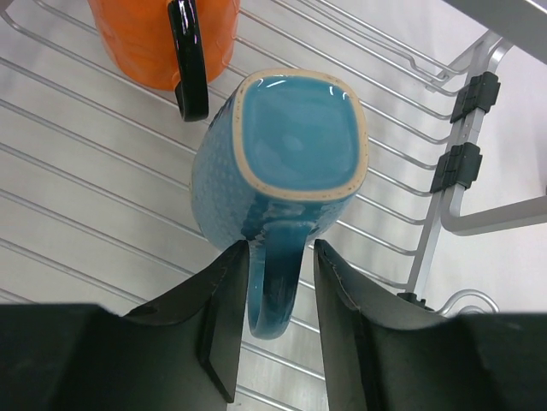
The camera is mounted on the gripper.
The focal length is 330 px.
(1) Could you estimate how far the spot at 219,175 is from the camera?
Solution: 4.8 in
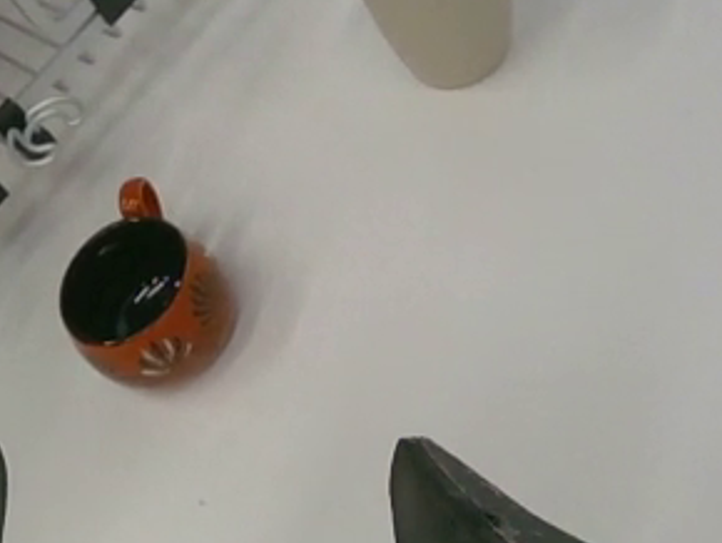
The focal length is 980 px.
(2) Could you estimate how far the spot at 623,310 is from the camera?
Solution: 17.4 in
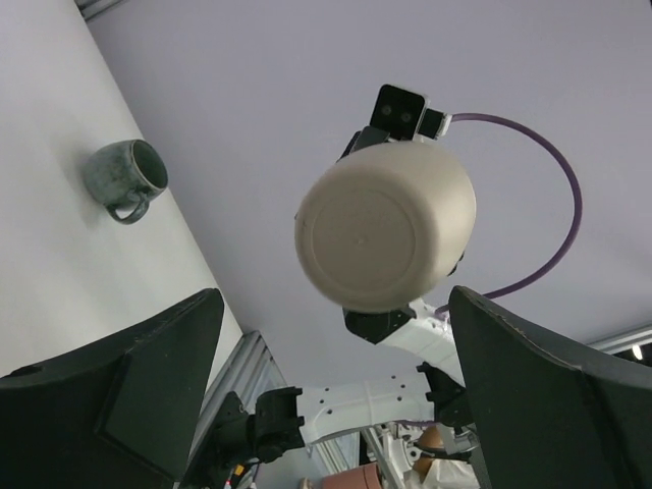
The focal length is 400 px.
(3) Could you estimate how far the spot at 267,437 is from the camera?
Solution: 22.0 in
